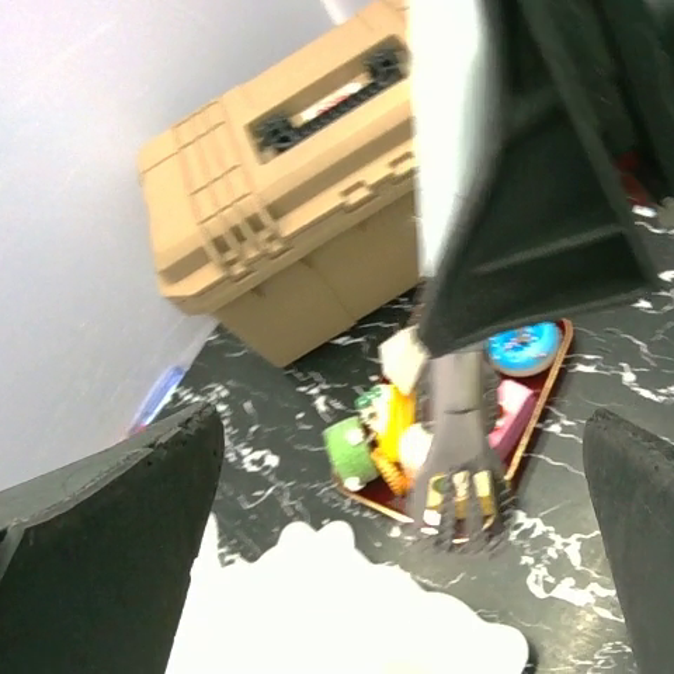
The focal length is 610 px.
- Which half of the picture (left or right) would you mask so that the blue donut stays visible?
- left
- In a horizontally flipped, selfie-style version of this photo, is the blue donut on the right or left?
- left
